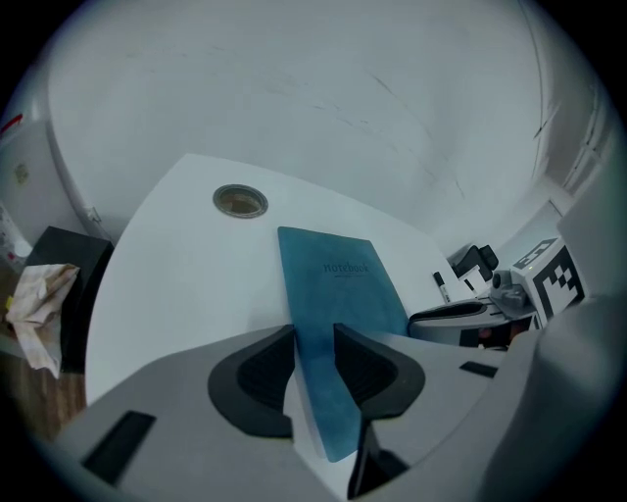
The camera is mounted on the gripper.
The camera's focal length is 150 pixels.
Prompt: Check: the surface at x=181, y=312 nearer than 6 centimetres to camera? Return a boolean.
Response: False

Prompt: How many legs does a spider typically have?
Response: A spider typically has eight legs.

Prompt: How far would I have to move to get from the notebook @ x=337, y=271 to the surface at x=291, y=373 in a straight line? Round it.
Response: Approx. 11 centimetres.

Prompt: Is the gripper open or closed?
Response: The gripper is open, with a visible gap between its two black fingers.

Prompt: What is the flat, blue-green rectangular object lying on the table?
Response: It is a notebook.

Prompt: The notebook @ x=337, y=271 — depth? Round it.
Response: Approx. 16 centimetres.

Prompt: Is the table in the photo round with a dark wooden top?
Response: No, the visible tabletop is white rather than dark wood.

